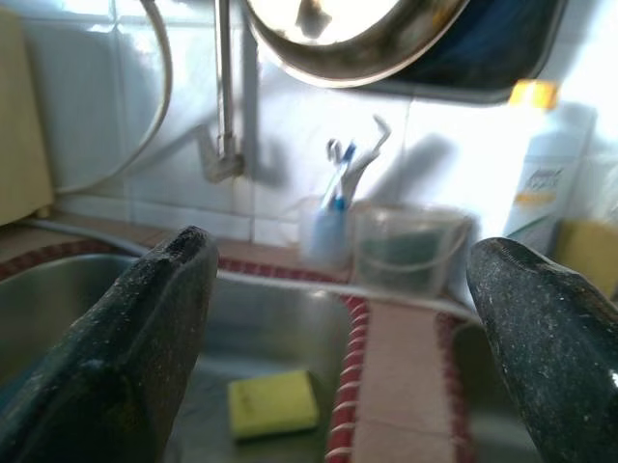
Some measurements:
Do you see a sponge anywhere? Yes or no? yes
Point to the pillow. not in the image
